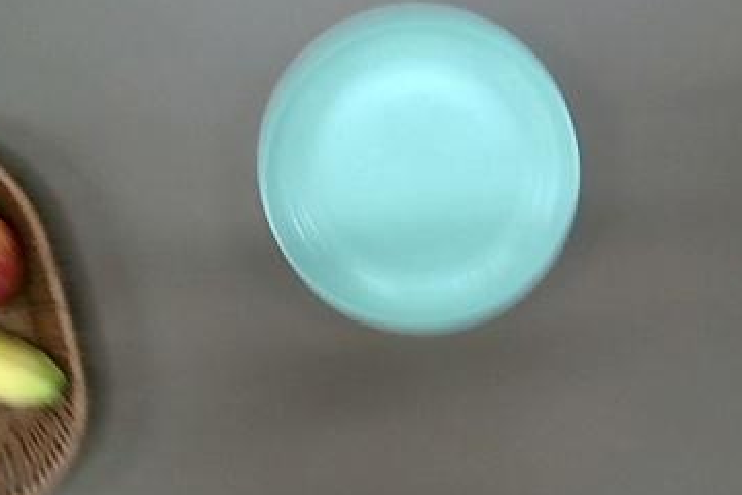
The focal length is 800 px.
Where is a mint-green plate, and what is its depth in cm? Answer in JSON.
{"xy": [416, 136], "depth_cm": 50.6}
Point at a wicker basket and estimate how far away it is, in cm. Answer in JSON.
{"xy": [5, 459], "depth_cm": 54.9}
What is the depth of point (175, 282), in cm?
53.3
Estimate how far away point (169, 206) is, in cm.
52.1
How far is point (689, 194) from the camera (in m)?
0.520
